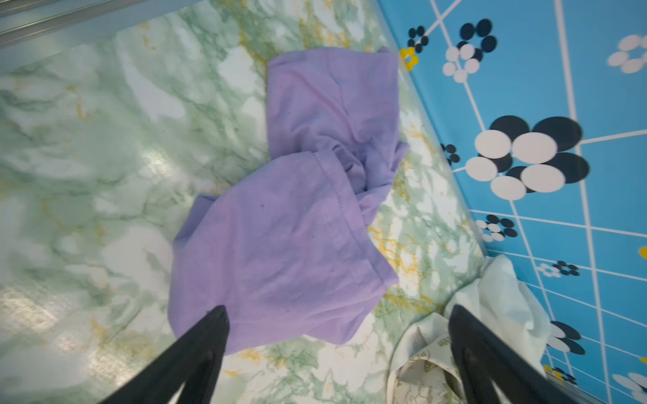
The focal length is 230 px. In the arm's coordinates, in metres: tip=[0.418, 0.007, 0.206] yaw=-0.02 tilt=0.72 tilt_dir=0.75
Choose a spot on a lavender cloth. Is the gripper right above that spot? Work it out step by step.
Lavender cloth: at (277, 254)
Where the gripper would land: (258, 249)
Offset right in the picture: about 0.018 m
Offset up in the picture: about -0.008 m
Picture right, in the arm's axes = (cos(yaw), sin(yaw)) = (cos(-0.02), sin(-0.02)) = (1.000, -0.020)
Picture up, in the arm's axes = (-sin(yaw), cos(yaw)) = (0.020, 1.000)
Move = offset right * picture right + offset up * picture up = 0.018 * (1.000, -0.020) + (-0.008) * (0.020, 1.000) = (0.018, -0.008) m
Goal = tip + move = (0.418, 0.007) + (0.018, -0.008) = (0.436, -0.001) m
Distance to move = sqrt(0.018^2 + (-0.008)^2) = 0.01970 m
Lined up (within 0.02 m)? 0.01970 < 0.02, so yes
